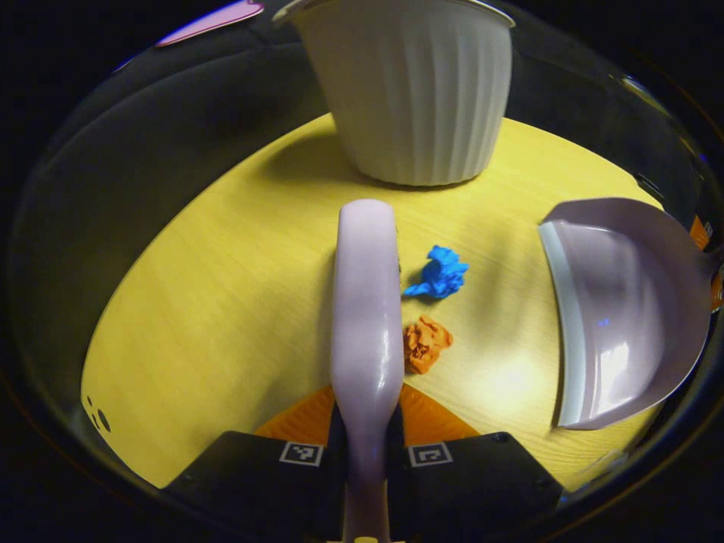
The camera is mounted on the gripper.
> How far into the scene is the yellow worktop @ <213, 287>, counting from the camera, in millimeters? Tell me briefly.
Maybe 247 millimetres.
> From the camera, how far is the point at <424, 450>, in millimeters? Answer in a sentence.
The depth is 64 millimetres.
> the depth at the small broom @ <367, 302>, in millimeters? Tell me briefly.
126 millimetres.
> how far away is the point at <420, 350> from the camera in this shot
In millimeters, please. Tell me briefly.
Roughly 152 millimetres.
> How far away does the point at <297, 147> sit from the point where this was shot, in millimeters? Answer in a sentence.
The point at <297, 147> sits about 364 millimetres away.
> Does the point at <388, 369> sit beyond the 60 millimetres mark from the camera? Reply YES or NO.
YES
